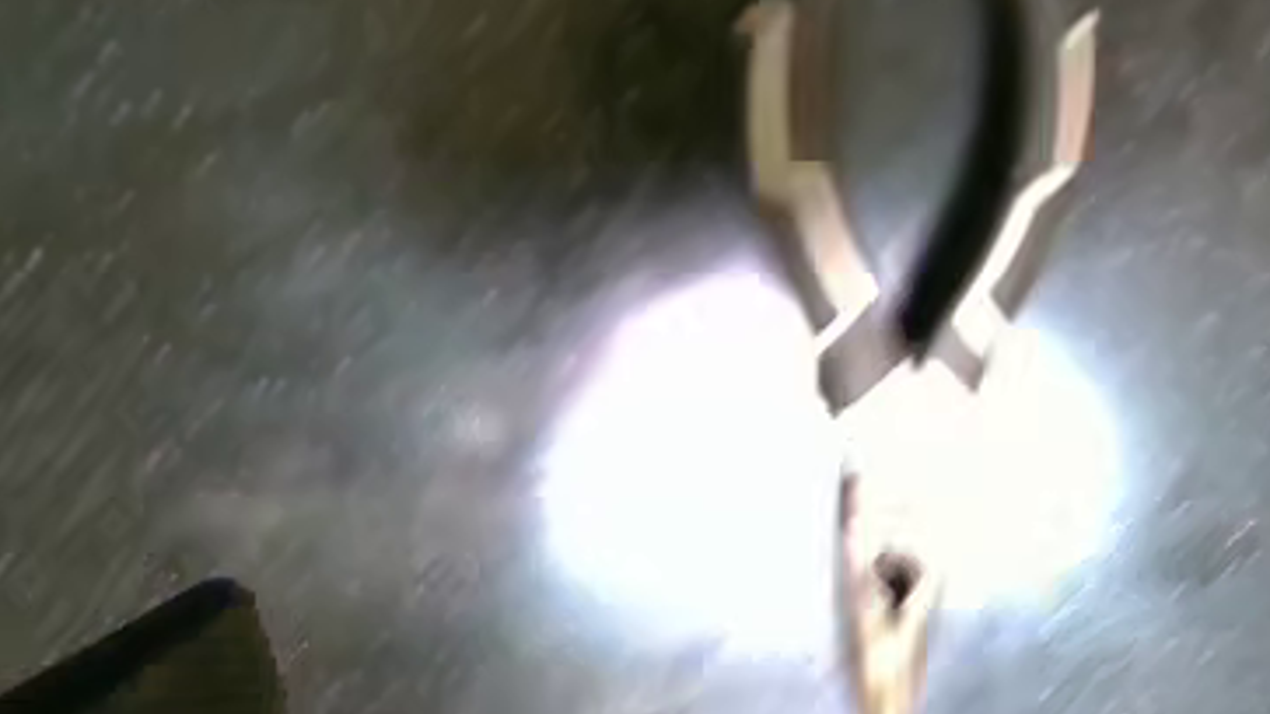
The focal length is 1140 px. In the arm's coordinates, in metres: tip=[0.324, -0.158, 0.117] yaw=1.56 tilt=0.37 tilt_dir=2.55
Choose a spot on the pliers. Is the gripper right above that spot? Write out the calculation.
Pliers: at (904, 348)
Going straight down, the gripper lands at: (706, 346)
Gap right in the image: about 0.034 m
Gap up in the image: about 0.000 m
Image right, in the arm's axes = (cos(yaw), sin(yaw)) = (cos(1.56), sin(1.56)) = (0.011, 1.000)
Image up, in the arm's axes = (-sin(yaw), cos(yaw)) = (-1.000, 0.011)
Move = gap right * image right + gap up * image up = 0.034 * (0.011, 1.000) + 0.000 * (-1.000, 0.011) = (0.000, 0.034) m
Goal = tip + move = (0.324, -0.158) + (0.000, 0.034) = (0.324, -0.124) m
Length of the move = sqrt(0.000^2 + 0.034^2) = 0.034 m
Lined up (within 0.02 m)? 0.034 >= 0.02, so no
